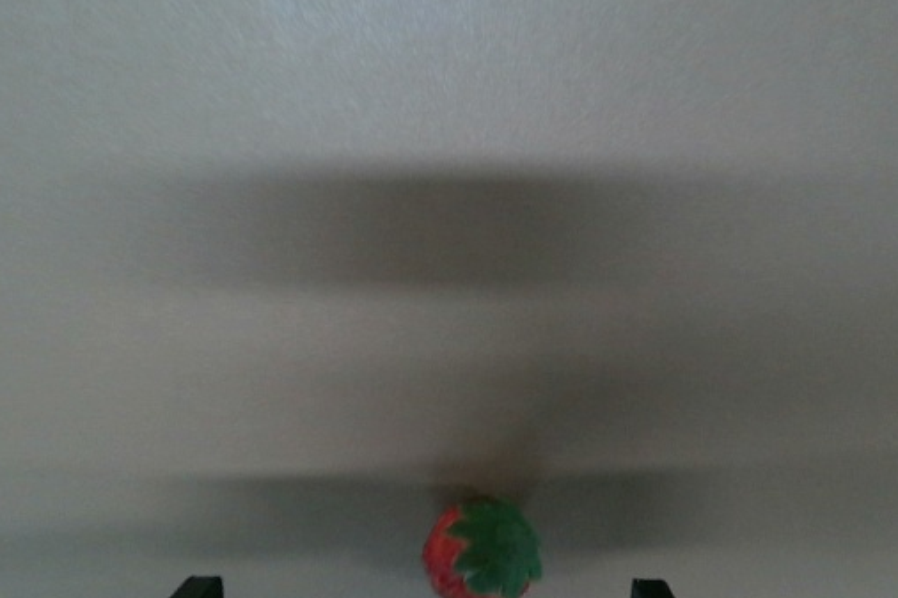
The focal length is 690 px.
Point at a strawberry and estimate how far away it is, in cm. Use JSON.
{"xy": [480, 552], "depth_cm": 18.2}
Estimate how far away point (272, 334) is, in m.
0.186
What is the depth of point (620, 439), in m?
0.202
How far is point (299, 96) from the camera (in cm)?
16.7
